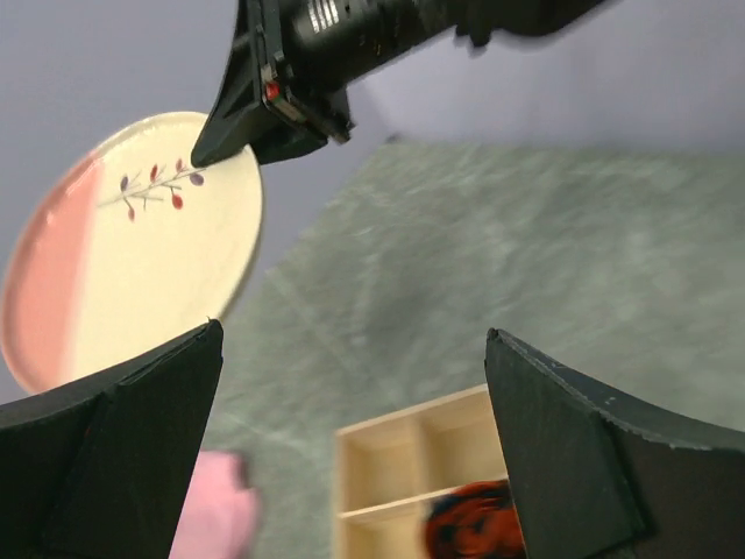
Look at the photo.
To line up with the rack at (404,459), the gripper must shift right.
The side of the gripper that the pink-cream plate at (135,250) is on is the left.
To center on the pink cloth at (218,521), the arm must translate left.
Ignoring sideways offset, the pink cloth is ahead of the fingertips along the approach axis by 2.5 centimetres.
Measured along the approach axis, the fingertips are short of the pink-cream plate by 12.8 centimetres.
